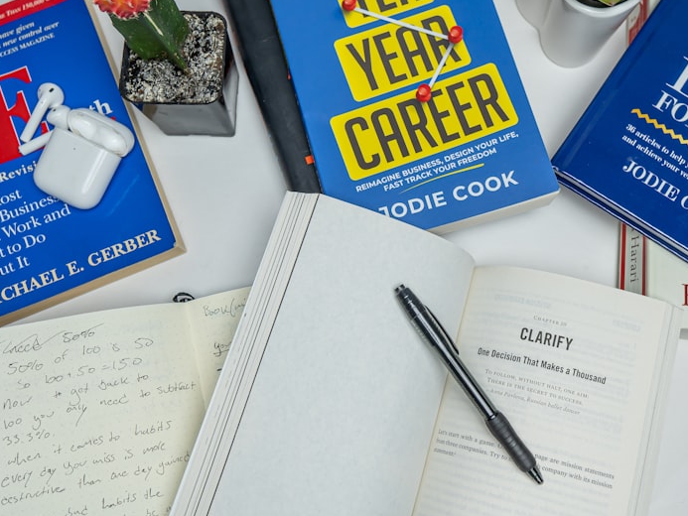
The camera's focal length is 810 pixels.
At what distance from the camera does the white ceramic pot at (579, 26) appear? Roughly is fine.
480 mm
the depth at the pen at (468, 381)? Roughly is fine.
456 mm
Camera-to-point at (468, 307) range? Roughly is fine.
486 mm
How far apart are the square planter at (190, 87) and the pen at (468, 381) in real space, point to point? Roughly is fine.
234 mm
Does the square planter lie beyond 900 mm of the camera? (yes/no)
No
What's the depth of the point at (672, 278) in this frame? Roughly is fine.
494 mm
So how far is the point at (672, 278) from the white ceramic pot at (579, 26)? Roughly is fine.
161 mm
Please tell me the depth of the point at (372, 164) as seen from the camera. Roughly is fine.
487 mm
